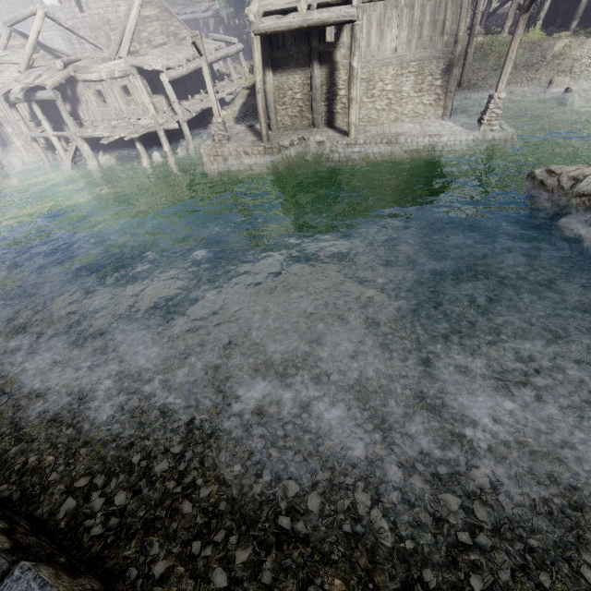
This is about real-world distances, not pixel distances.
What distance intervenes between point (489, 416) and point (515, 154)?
1411 centimetres

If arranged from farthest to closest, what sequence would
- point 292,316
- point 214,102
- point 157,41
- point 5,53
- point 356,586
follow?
point 5,53, point 157,41, point 214,102, point 292,316, point 356,586

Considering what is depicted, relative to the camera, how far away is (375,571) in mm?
3877

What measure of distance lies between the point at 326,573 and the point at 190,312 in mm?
7122

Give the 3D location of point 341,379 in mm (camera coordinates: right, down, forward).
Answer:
(1004, 1835, 6488)

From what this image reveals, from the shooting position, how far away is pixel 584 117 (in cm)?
1515

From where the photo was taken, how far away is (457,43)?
1414 centimetres

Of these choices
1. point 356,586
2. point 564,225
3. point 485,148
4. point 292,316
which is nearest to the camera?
point 356,586

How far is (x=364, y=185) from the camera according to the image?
46.6ft

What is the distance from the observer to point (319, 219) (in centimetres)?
1256

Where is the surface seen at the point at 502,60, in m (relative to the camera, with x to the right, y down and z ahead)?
(13.92, -15.78, 19.84)

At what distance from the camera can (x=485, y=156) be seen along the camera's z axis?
1434cm

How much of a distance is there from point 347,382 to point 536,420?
343 centimetres

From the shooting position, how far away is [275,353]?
7398 millimetres

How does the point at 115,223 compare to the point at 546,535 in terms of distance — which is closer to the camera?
the point at 546,535

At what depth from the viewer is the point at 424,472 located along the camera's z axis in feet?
15.8

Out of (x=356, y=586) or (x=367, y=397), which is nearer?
(x=356, y=586)

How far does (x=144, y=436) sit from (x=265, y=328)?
12.1 feet

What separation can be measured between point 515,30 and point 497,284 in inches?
462

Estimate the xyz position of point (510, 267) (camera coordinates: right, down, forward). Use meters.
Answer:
(6.48, -0.85, 8.92)

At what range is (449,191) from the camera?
1268cm

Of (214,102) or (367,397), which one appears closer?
(367,397)

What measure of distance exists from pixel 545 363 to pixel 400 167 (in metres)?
11.7
